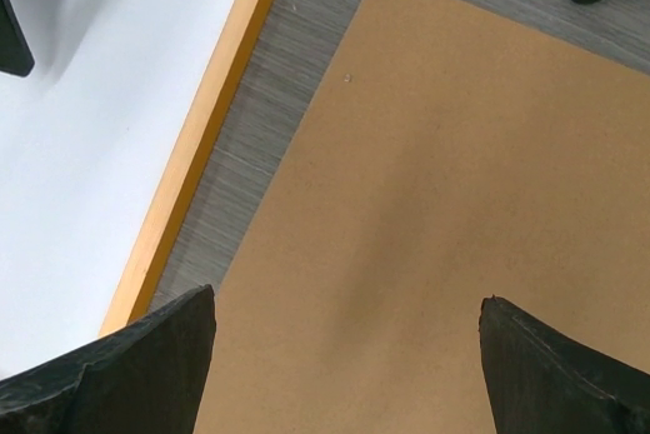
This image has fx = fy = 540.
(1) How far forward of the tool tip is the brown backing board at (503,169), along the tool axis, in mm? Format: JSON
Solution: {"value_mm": 159}
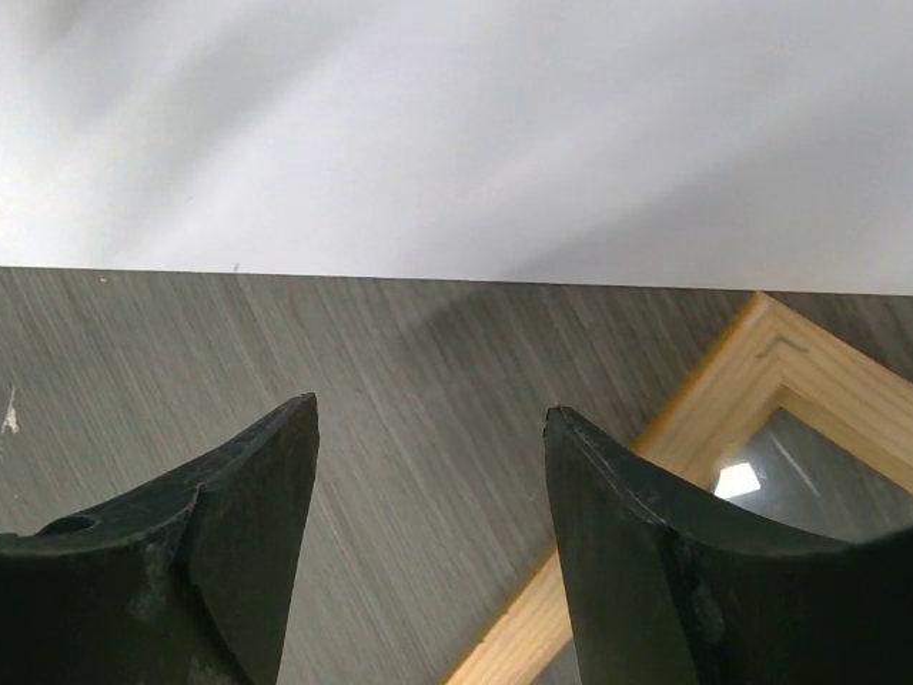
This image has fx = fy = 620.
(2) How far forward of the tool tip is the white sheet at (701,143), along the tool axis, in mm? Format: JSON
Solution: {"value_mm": 52}
